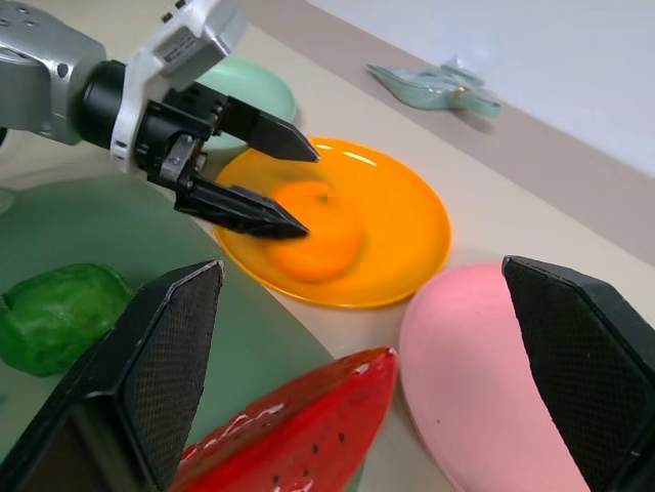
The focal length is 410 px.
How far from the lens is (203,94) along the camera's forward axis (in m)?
0.250

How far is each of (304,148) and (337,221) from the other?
0.257 ft

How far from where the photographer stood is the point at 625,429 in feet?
0.200

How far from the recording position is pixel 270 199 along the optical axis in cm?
25.3

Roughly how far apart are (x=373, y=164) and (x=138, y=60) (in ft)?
0.767

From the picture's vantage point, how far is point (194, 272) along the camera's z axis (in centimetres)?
8.4

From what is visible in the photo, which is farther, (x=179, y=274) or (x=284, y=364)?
(x=284, y=364)

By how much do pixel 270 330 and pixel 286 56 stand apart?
0.449 metres

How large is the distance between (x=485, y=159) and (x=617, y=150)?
0.220 metres

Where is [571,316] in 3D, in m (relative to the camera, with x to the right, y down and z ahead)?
(0.046, 0.013, 0.074)

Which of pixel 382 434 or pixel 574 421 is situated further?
pixel 382 434

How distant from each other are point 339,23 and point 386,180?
48.5cm

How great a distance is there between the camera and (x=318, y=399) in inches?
6.33

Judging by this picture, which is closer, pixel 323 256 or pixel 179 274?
pixel 179 274

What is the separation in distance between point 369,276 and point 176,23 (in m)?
0.197

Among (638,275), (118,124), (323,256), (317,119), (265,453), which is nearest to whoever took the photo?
(265,453)

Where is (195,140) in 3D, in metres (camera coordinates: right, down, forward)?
(-0.072, -0.058, 0.227)

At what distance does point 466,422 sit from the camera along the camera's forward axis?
0.231 meters

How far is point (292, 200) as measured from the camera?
272 mm

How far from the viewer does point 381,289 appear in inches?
11.31

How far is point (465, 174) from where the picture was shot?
0.436 metres

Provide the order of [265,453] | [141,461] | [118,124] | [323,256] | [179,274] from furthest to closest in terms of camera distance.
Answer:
[323,256]
[118,124]
[265,453]
[179,274]
[141,461]

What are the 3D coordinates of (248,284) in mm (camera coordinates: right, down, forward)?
(-51, 27, 277)
